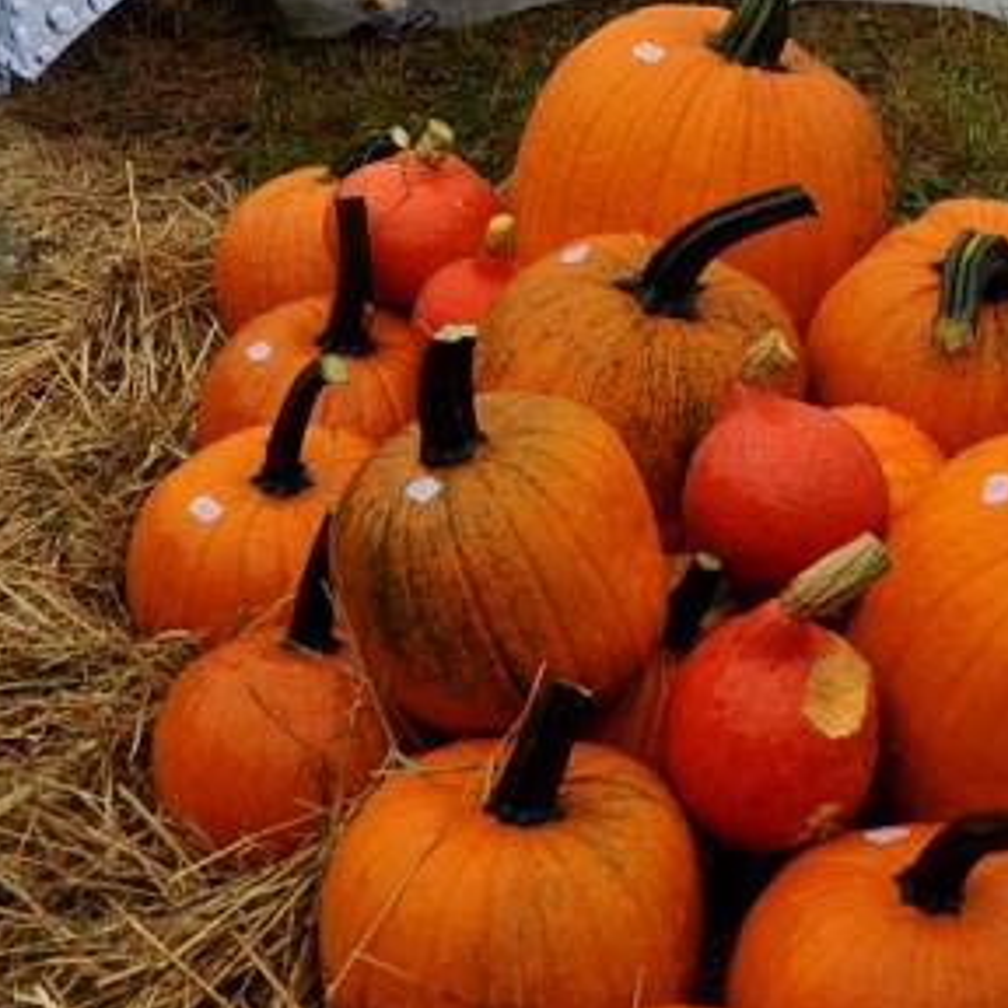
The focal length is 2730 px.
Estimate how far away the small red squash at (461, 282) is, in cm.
382.6
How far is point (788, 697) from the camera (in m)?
3.04
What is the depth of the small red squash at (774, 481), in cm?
319.1
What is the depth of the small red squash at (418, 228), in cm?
408.2
